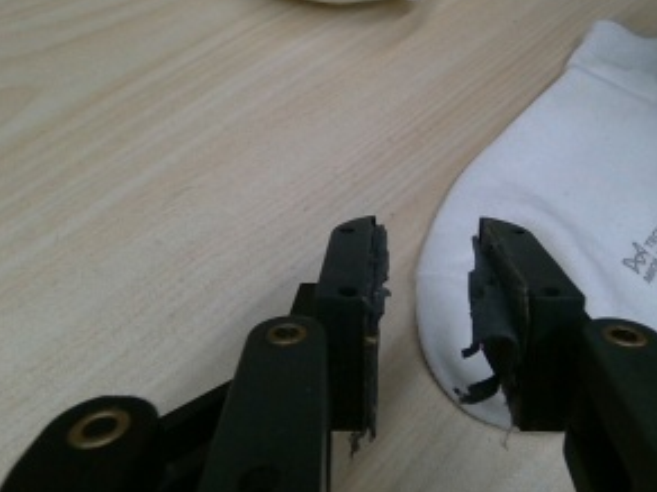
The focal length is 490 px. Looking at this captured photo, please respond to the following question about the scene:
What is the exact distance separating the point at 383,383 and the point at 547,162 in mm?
93

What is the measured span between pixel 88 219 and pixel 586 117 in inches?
6.54

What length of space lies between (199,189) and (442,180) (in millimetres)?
74

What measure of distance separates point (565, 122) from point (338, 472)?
137 millimetres

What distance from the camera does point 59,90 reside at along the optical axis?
0.526ft

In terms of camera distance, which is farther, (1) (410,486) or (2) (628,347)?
(1) (410,486)

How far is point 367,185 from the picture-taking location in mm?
151

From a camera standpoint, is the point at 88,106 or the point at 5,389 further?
the point at 88,106

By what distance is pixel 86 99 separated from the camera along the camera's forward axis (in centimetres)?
16.0

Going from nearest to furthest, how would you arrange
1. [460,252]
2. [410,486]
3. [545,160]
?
[410,486]
[460,252]
[545,160]

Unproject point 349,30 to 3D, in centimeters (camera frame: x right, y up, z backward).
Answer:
(0.8, 8.3, -18.5)

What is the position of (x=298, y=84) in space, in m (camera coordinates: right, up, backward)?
(-0.010, 0.056, -0.170)

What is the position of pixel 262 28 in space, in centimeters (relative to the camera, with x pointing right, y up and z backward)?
(-2.4, 8.0, -18.2)

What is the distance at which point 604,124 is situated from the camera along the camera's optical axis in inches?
6.64

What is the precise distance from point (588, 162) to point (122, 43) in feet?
0.54

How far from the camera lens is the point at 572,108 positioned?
0.17 meters

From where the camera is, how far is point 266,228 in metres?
0.14

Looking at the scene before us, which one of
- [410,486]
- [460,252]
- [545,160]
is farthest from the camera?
[545,160]

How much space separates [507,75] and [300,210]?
0.10 m

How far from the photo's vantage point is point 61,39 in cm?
17.1

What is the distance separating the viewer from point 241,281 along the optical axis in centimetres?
13.4

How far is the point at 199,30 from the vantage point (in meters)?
0.18
